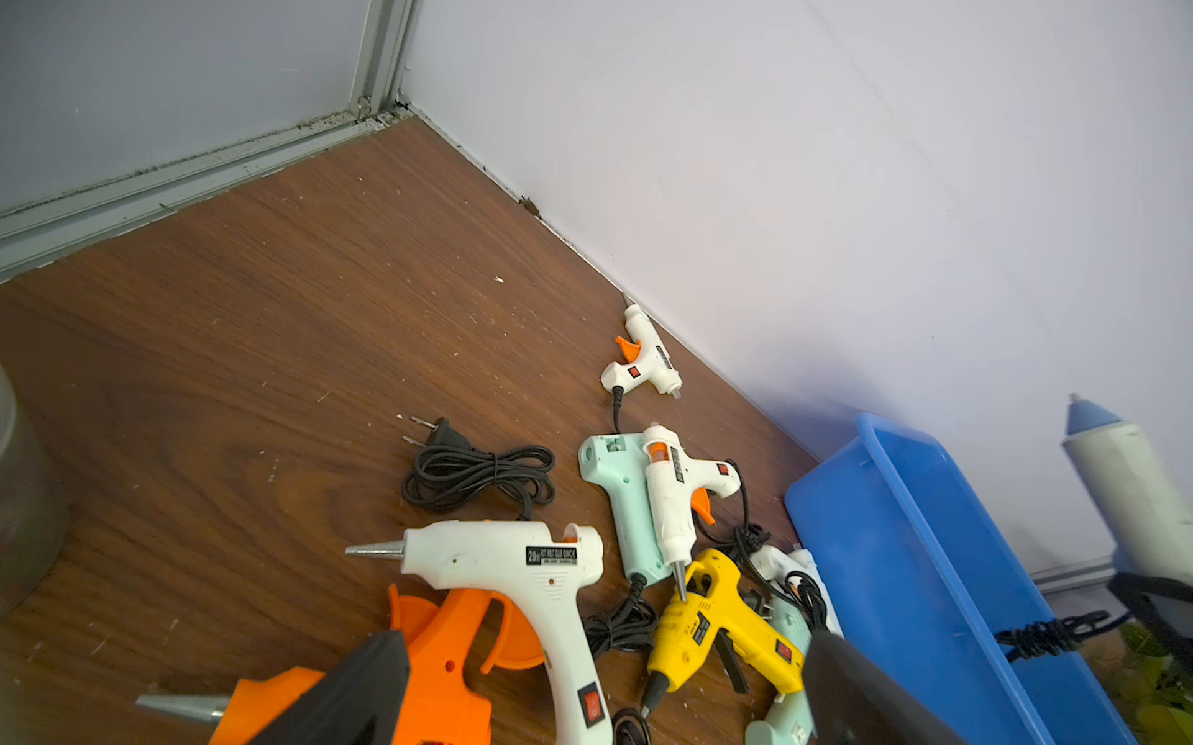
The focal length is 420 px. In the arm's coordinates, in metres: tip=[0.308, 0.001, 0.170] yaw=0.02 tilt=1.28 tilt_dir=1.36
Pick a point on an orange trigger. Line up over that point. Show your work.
Orange trigger: at (517, 639)
Going straight down, the gripper lands at: (391, 724)
Offset right in the image ≈ 0.042 m
Offset up in the image ≈ 0.032 m
Image right, in the arm's axes = (cos(yaw), sin(yaw)) = (cos(0.02), sin(0.02)) = (1.000, 0.020)
Image up, in the arm's axes = (-sin(yaw), cos(yaw)) = (-0.020, 1.000)
Move = offset right × image right + offset up × image up = 0.042 × (1.000, 0.020) + 0.032 × (-0.020, 1.000) = (0.041, 0.033) m
Target = tip + move = (0.308, 0.001) + (0.041, 0.033) = (0.349, 0.034) m
Length of the move = √(0.041² + 0.033²) = 0.053 m
Lined up before the move (within 0.02 m)? 0.053 ≥ 0.02, so no
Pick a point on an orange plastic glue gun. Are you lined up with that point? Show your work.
Orange plastic glue gun: at (445, 672)
Going straight down, the gripper lands at: (391, 724)
Offset right in the image ≈ 0.013 m
Offset up in the image ≈ 0.018 m
Image right, in the arm's axes = (cos(yaw), sin(yaw)) = (cos(0.02), sin(0.02)) = (1.000, 0.020)
Image up, in the arm's axes = (-sin(yaw), cos(yaw)) = (-0.020, 1.000)
Move = offset right × image right + offset up × image up = 0.013 × (1.000, 0.020) + 0.018 × (-0.020, 1.000) = (0.013, 0.018) m
Target = tip + move = (0.308, 0.001) + (0.013, 0.018) = (0.321, 0.019) m
Length of the move = √(0.013² + 0.018²) = 0.022 m
Lined up (within 0.02 m)? 0.022 ≥ 0.02, so no
